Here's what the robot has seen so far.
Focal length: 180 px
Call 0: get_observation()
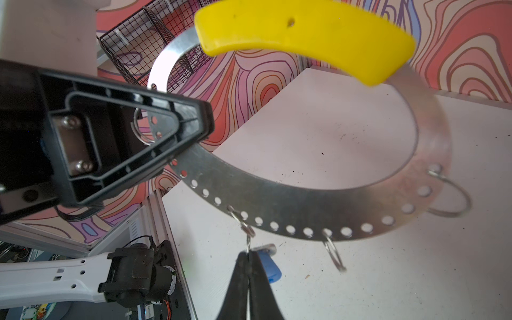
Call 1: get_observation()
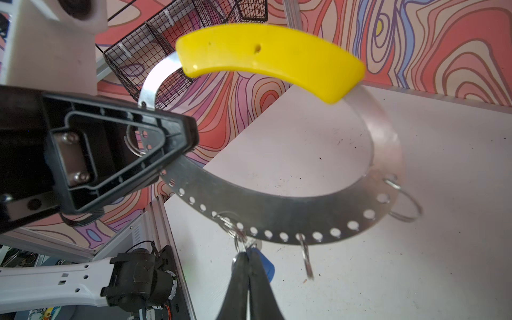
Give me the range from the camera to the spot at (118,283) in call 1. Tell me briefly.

Estimated at 12.3 in.

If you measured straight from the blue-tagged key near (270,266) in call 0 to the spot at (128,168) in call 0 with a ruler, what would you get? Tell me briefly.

About 3.7 in, straight-line.

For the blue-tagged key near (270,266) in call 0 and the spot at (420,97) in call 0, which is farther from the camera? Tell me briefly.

The blue-tagged key near (270,266) in call 0 is farther.

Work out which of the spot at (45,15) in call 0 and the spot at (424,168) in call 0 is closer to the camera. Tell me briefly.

That would be the spot at (424,168) in call 0.

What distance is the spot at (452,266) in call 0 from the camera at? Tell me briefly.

10.3 in, roughly.

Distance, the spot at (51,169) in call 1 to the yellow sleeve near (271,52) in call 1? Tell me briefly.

It comes to 5.2 in.

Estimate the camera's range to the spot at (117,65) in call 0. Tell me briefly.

The camera is 16.6 in from the spot at (117,65) in call 0.

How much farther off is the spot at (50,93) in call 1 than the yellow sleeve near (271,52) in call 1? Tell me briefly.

I'd say 0.9 in.

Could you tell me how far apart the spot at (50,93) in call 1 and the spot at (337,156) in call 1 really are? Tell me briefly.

Roughly 19.0 in in a straight line.

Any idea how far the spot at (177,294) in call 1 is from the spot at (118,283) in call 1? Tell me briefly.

Straight line: 5.5 in.

